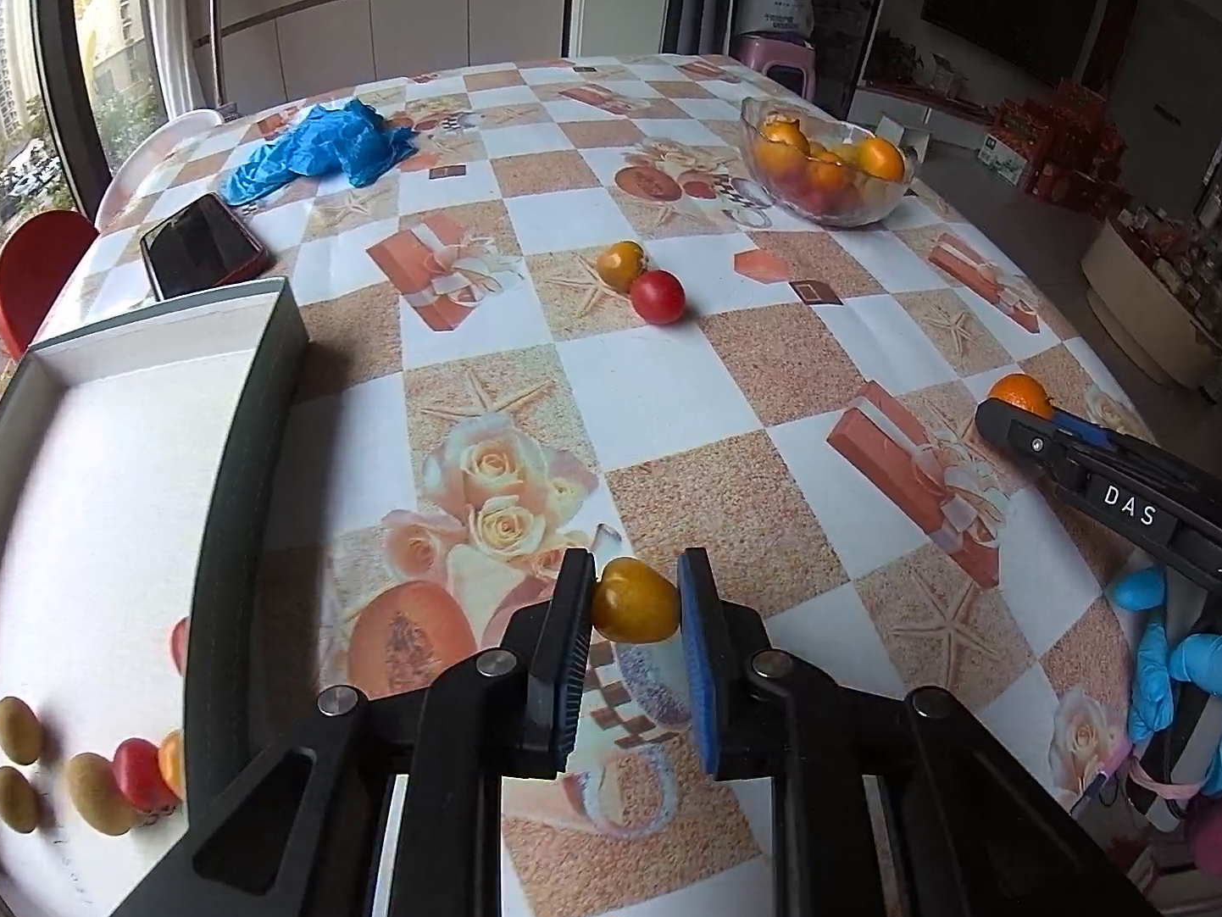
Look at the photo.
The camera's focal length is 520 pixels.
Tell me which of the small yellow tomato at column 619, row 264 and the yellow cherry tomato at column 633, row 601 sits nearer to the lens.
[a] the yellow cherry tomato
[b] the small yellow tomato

a

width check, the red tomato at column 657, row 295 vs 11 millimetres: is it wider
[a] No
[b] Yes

b

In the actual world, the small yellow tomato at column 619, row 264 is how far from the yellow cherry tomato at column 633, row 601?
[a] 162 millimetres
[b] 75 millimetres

a

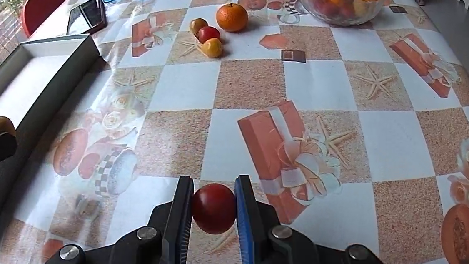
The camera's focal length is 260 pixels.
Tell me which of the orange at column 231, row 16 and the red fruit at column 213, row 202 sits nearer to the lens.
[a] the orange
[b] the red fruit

b

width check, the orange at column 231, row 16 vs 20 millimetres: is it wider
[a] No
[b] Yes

b

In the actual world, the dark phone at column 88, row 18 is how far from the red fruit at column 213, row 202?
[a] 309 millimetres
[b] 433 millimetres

b

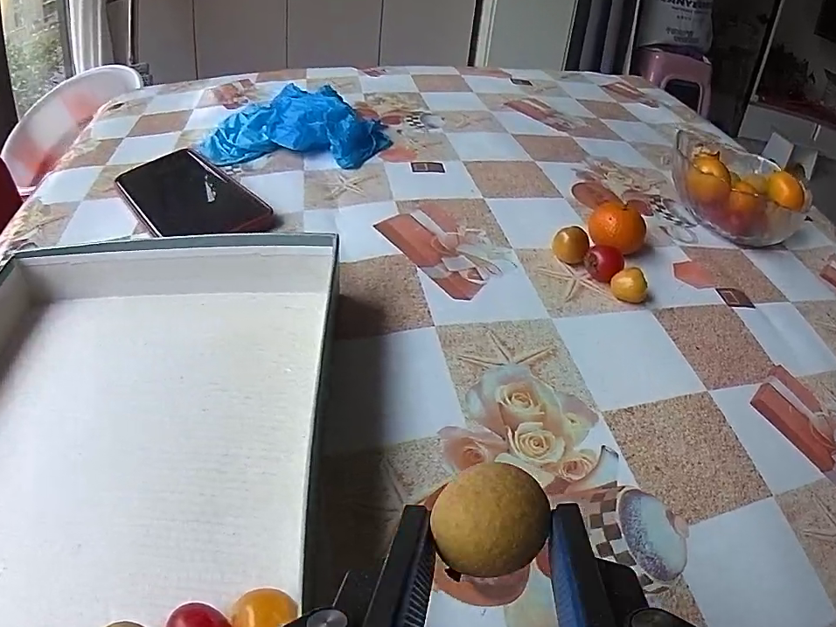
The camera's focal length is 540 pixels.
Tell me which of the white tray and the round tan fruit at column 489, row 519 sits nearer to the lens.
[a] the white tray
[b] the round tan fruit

b

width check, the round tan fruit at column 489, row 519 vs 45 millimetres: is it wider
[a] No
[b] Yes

a

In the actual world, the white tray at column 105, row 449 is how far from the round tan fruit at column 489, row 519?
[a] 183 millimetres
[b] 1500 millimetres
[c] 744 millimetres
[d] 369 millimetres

a

